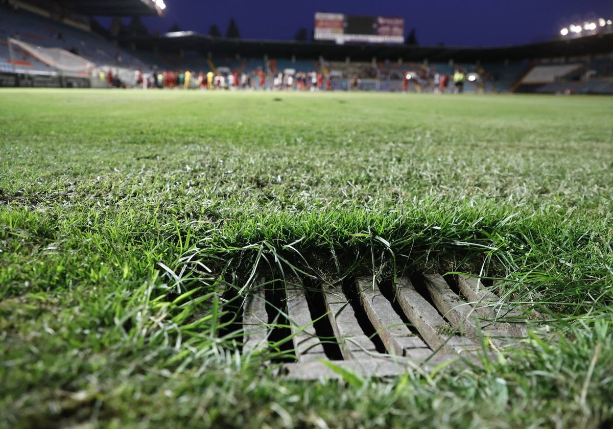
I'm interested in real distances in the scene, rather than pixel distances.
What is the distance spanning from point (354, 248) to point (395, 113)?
8.67 meters

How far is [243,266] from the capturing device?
1546 mm

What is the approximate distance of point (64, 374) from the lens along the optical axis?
2.71 ft

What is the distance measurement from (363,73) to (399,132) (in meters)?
49.1

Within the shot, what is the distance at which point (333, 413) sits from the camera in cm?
80

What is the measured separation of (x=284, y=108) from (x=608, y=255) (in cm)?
925

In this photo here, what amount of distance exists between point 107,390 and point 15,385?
0.57 feet

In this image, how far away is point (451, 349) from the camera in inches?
46.5

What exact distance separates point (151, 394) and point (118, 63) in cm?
4722

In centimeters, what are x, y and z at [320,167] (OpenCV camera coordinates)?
(10, -37, 300)

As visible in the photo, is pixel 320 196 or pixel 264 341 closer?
pixel 264 341

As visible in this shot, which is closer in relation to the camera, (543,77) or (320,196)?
(320,196)

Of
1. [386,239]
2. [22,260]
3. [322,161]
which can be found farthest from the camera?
[322,161]

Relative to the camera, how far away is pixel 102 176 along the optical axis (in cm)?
242

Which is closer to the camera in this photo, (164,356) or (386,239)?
(164,356)

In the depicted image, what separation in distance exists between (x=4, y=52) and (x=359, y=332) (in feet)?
104

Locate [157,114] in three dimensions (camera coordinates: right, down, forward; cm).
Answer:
(-289, -195, 752)

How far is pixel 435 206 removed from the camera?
204 centimetres

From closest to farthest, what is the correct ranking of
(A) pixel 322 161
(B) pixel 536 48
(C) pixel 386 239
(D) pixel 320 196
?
(C) pixel 386 239
(D) pixel 320 196
(A) pixel 322 161
(B) pixel 536 48

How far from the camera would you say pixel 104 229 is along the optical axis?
1549 millimetres

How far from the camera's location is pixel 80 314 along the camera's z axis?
1024 mm

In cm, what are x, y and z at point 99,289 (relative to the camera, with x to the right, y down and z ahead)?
(-62, 22, 116)

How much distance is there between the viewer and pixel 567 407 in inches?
31.8
